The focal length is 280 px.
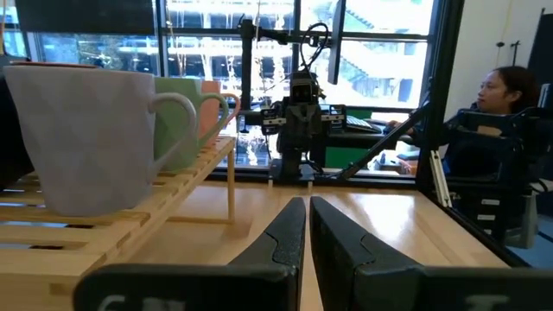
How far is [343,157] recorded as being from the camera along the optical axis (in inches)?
59.82

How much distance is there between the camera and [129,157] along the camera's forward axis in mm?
194

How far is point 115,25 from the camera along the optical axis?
10.144 ft

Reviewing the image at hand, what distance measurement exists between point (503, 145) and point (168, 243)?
2.932 ft

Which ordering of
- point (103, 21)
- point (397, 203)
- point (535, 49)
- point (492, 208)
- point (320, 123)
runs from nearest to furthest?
point (320, 123) < point (397, 203) < point (492, 208) < point (535, 49) < point (103, 21)

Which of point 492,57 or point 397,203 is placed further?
point 492,57

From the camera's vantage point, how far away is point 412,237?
0.522 m

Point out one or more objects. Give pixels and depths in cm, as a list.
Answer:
- lavender mug (86, 137): 17.6 cm

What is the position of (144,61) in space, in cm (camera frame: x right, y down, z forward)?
(-155.4, -111.8, 321.2)

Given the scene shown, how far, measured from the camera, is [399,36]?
3.353 meters

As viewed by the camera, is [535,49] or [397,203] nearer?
[397,203]

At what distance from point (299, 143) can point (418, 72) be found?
3.364 metres

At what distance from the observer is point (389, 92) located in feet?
11.634

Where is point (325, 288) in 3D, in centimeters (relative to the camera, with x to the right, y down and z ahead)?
(1.3, 3.8, 8.1)

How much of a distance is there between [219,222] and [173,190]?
313 millimetres

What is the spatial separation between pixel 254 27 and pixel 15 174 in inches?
48.43

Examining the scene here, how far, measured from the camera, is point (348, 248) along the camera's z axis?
0.216 feet

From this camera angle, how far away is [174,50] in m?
3.234
